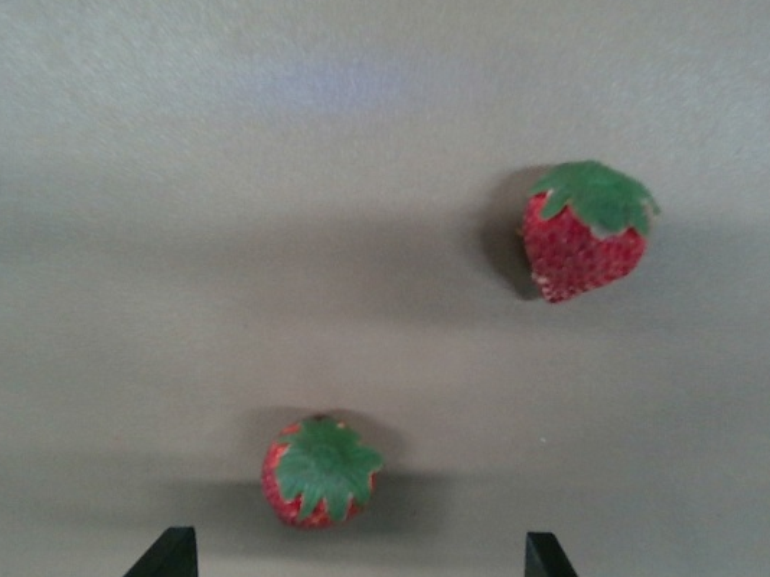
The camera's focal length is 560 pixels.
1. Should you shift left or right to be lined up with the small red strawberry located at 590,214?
right
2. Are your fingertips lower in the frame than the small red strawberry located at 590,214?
yes
